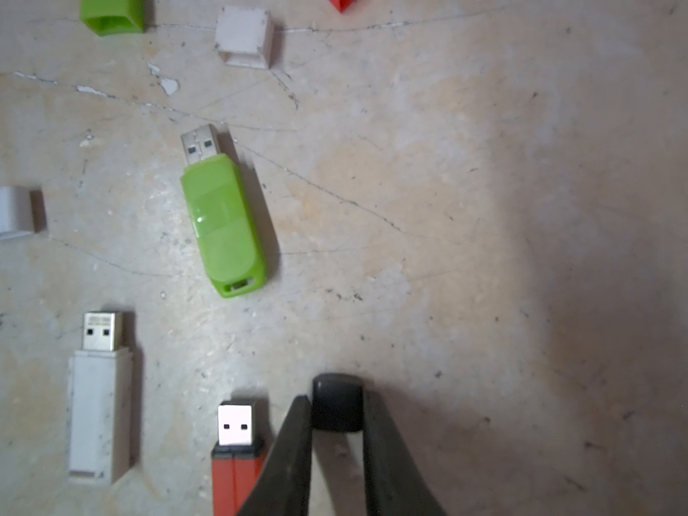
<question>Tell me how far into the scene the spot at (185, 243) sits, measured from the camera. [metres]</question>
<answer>around 0.104 m</answer>
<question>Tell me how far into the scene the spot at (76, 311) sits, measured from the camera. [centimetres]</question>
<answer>around 10.4 cm</answer>
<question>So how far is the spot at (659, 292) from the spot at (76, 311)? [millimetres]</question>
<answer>around 204 mm</answer>
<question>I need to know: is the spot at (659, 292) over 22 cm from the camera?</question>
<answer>no</answer>
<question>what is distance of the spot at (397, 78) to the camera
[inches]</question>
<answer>around 4.1 in</answer>
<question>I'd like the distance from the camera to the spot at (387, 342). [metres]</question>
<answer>around 0.101 m</answer>
